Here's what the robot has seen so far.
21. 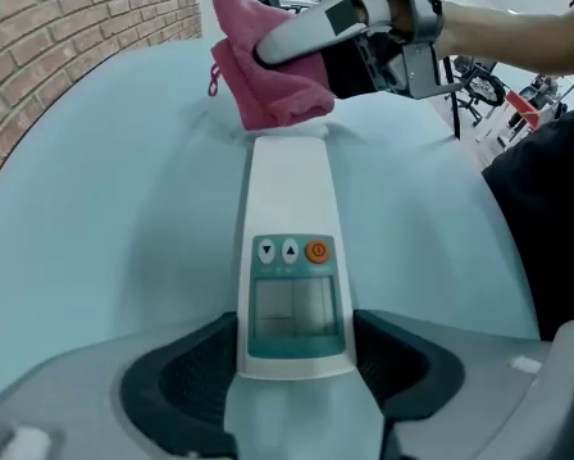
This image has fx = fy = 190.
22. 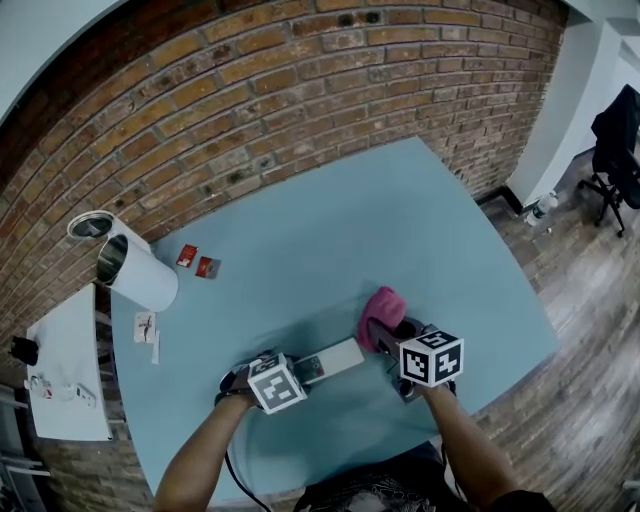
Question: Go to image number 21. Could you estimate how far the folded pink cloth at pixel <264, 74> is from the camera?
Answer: It's about 0.119m away.

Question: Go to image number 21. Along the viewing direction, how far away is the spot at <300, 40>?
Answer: I'd say 0.100m.

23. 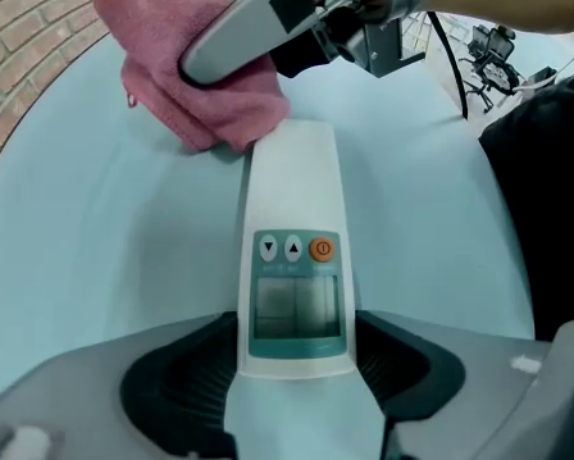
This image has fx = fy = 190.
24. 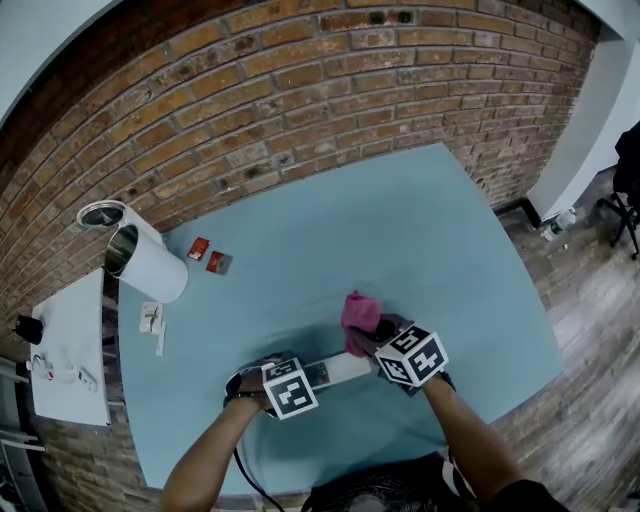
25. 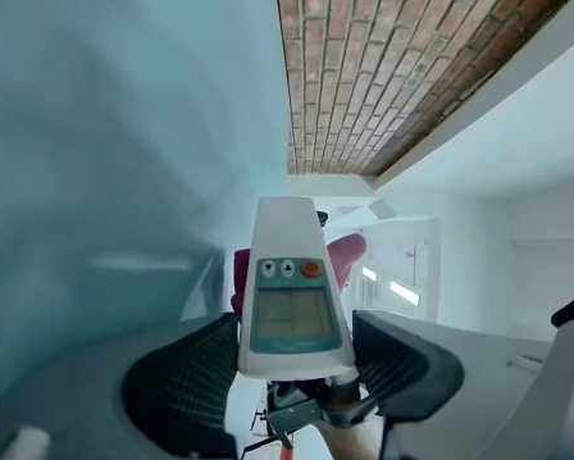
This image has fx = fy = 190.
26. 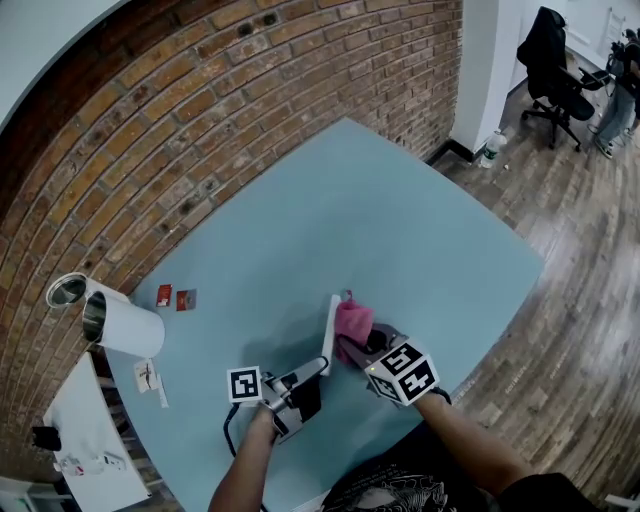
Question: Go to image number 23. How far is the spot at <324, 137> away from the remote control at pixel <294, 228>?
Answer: About 0.079m, straight-line.

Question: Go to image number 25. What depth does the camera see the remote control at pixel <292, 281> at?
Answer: Roughly 0.103m from the viewpoint.

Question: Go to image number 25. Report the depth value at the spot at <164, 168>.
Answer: Close to 0.098m.

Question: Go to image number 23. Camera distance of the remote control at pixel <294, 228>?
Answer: Approximately 0.106m.

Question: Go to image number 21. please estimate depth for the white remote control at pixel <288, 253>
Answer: Maybe 0.100m.

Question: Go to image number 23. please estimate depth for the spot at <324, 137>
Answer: Maybe 0.136m.

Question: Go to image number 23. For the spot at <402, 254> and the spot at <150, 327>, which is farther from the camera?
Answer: The spot at <402, 254> is the more distant one.

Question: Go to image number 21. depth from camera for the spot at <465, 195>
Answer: I'd estimate 0.167m.

